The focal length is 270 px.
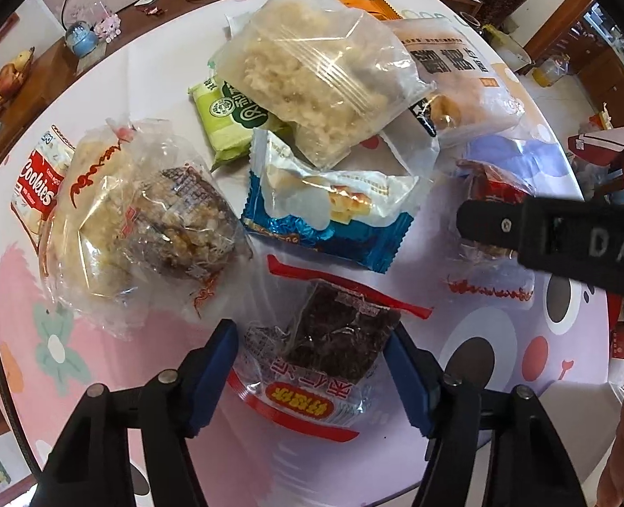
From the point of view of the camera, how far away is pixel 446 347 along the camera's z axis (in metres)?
0.13

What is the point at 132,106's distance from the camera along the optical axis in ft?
0.43

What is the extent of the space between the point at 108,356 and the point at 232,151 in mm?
136

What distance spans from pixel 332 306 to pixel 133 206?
93 mm

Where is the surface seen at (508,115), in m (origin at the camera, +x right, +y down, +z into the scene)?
(0.111, -0.078, 0.104)

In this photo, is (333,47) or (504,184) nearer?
(333,47)

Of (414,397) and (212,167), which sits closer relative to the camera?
(414,397)

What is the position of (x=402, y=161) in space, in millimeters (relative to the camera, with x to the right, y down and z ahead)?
(38, -39, 104)

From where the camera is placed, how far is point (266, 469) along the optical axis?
0.11m

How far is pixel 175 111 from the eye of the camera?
0.433 ft

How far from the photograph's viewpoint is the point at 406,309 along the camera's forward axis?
0.13 m

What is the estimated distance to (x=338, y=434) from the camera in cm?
11.8

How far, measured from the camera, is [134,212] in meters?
0.09

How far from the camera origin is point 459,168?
0.450 feet

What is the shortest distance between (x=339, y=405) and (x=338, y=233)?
0.250 ft

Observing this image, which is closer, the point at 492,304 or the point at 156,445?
the point at 156,445

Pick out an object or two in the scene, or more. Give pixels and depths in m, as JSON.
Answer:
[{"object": "dark bar pack", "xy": [334, 340], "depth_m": 0.101}, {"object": "blue pack", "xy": [330, 205], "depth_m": 0.098}]

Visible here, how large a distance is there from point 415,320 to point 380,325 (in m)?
0.04
